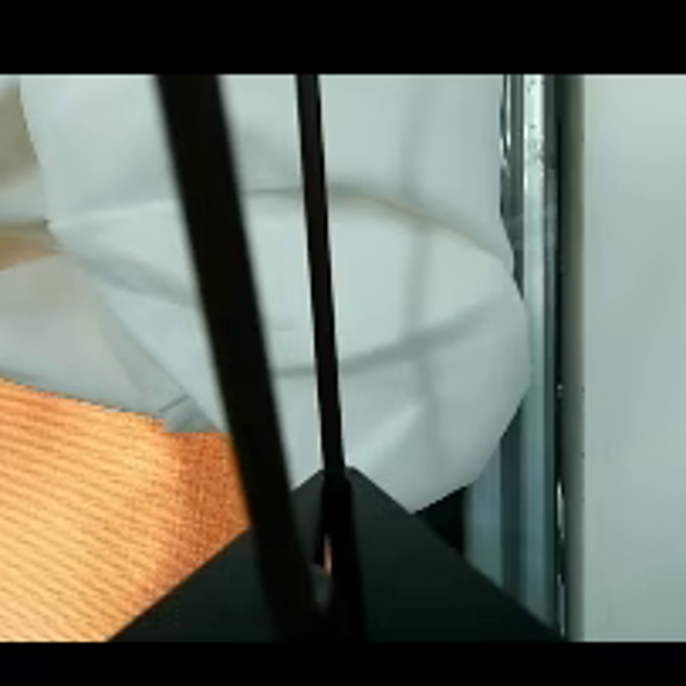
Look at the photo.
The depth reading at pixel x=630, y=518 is 30.5 centimeters.
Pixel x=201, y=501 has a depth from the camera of 27.3 centimeters.
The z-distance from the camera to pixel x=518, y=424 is 29.9 centimeters.
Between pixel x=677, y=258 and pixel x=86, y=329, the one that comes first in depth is pixel x=86, y=329.
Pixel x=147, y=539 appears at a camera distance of 27.1 centimeters.
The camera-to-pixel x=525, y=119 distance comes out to 30.1 centimeters.
